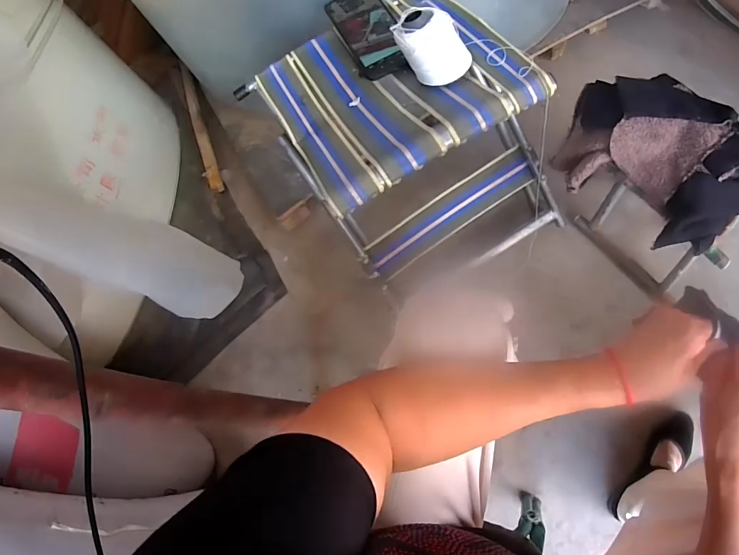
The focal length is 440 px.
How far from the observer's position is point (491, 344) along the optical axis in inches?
13.55

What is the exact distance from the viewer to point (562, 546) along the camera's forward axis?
24.13 inches

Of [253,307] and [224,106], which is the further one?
[224,106]

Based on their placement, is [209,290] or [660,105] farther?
[209,290]

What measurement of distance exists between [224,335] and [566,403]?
802 millimetres

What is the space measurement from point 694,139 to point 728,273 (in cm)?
35.3

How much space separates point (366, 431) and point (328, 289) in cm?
62.8

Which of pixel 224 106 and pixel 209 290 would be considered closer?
pixel 209 290

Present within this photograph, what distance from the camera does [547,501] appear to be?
0.653m

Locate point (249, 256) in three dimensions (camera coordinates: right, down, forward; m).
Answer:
(-0.275, -0.051, 0.978)

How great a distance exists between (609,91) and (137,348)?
43.13 inches

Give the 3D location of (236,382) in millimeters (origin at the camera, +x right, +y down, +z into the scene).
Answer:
(-284, 213, 871)

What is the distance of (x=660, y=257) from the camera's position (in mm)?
688

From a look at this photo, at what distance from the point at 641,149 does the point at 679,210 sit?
10.4cm

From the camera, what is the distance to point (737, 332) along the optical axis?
0.250 metres

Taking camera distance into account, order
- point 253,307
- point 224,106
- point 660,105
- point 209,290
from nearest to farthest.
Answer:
point 660,105
point 209,290
point 253,307
point 224,106

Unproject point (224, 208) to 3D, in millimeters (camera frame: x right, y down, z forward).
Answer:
(-359, -172, 1024)

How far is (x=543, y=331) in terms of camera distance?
750 millimetres

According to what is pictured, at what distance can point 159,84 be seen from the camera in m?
1.201

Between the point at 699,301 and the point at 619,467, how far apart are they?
0.485 m

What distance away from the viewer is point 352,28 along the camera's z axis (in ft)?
1.854

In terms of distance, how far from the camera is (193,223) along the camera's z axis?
0.989 meters

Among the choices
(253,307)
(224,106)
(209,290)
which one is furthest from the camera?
(224,106)
